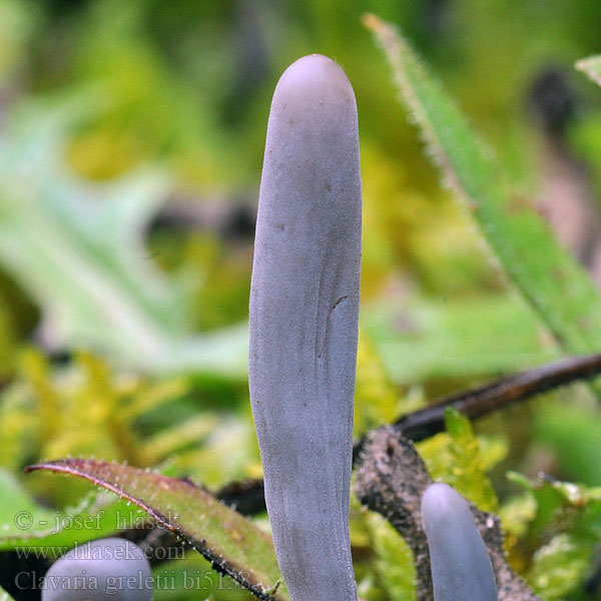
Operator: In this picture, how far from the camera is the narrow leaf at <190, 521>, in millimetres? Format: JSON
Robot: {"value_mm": 69}
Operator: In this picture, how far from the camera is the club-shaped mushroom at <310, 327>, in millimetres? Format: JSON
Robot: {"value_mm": 61}
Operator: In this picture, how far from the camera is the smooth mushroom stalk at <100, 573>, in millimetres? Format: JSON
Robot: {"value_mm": 61}
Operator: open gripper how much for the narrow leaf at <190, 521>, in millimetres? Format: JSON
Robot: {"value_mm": 3}
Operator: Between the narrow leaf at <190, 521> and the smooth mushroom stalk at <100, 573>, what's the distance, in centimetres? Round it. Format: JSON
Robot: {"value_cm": 1}
